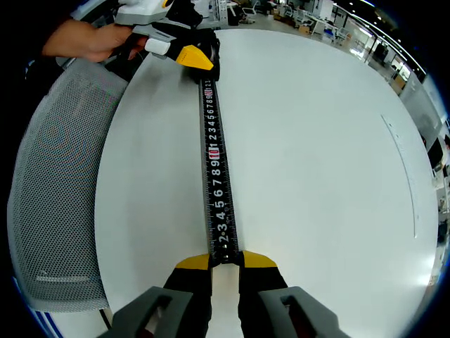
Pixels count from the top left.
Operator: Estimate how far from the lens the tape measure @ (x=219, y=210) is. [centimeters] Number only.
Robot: 11.8
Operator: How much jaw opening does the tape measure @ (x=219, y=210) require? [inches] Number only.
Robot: 0.9
